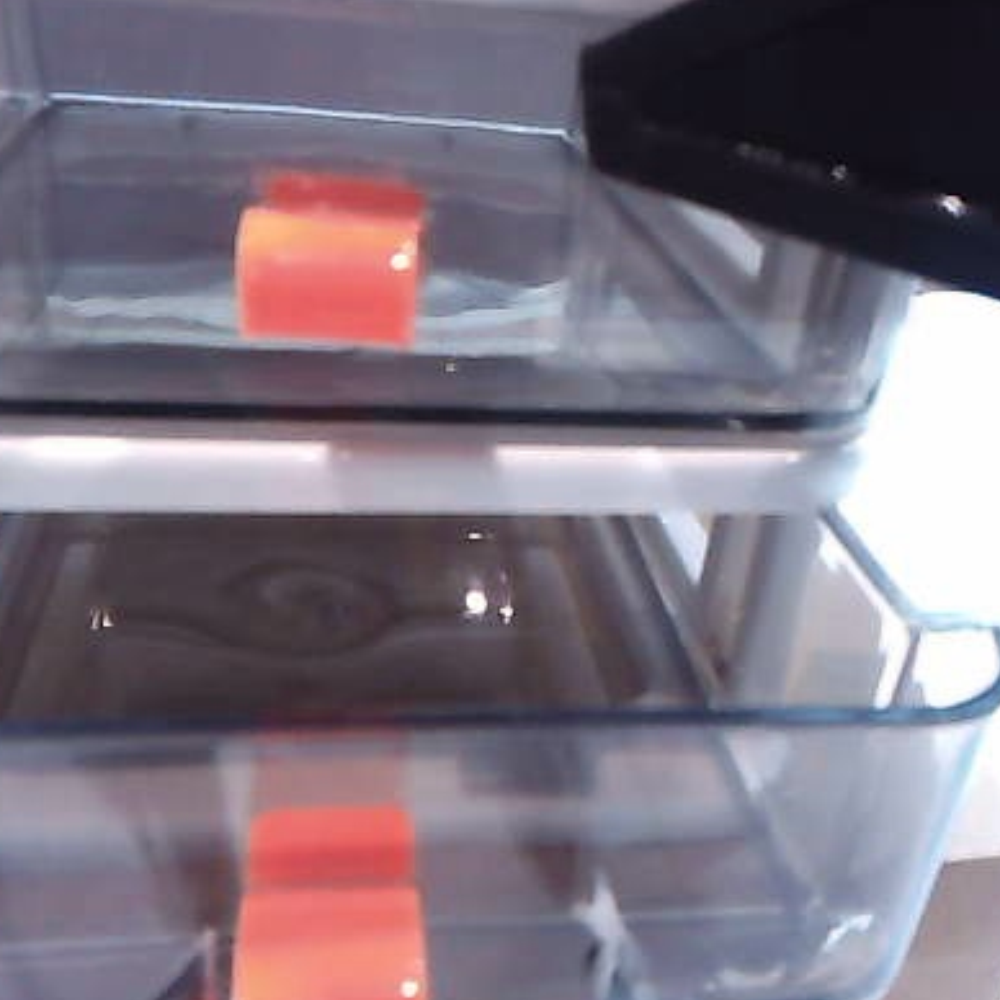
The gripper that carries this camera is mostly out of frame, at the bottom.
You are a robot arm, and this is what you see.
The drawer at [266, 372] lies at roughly 4.2 inches from the camera.
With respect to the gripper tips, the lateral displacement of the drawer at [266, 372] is 0.6 inches left.
